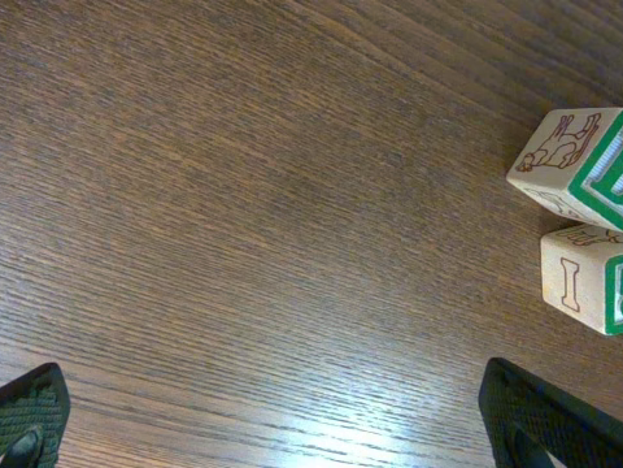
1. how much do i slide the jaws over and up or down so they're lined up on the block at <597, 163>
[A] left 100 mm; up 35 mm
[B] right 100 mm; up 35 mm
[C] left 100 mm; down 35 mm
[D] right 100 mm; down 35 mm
[B] right 100 mm; up 35 mm
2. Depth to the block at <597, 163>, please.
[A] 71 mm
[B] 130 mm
[B] 130 mm
